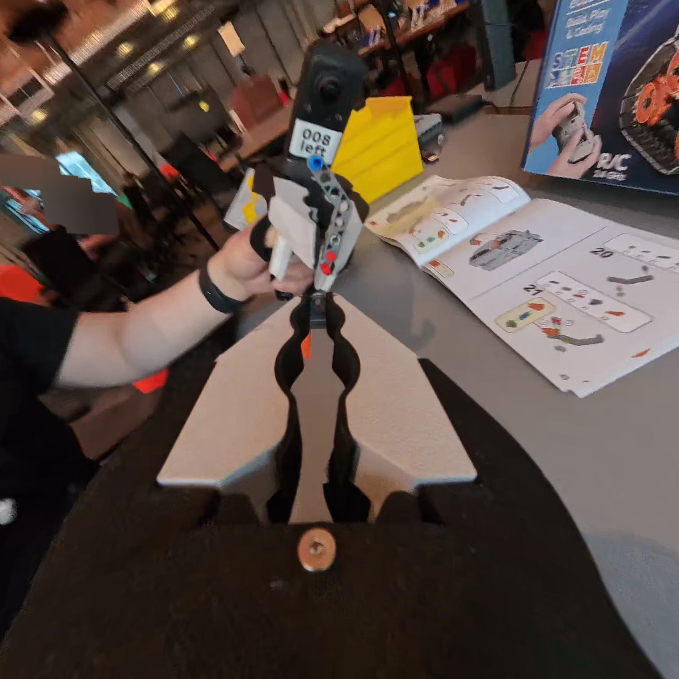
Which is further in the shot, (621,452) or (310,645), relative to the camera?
(621,452)

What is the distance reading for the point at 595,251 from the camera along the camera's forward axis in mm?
243

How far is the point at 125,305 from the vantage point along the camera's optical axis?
2.384m

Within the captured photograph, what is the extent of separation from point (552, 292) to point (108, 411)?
195.7cm

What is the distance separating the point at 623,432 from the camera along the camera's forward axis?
16.6 cm

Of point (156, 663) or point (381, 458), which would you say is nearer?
point (156, 663)

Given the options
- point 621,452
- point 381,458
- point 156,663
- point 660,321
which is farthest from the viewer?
point 660,321

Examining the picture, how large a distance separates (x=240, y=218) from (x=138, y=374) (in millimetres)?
595

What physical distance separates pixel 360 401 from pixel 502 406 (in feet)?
0.494

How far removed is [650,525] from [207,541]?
0.577 ft

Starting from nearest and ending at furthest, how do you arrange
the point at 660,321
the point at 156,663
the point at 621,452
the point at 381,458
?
the point at 156,663
the point at 381,458
the point at 621,452
the point at 660,321

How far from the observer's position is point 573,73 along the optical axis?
0.839ft

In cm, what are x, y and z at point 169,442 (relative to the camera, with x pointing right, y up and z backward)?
(-3.8, -2.2, -7.1)

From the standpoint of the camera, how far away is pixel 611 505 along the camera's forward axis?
0.150m

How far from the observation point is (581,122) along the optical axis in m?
0.260

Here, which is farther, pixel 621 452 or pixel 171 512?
pixel 621 452

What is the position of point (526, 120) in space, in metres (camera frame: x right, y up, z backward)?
(0.256, 0.307, -0.448)

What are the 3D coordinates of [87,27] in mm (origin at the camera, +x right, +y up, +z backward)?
(-3789, 4691, -4385)

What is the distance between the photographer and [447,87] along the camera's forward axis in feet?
10.264

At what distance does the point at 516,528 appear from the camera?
0.196 ft

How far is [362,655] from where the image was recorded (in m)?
0.043

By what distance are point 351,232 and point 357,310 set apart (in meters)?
0.100
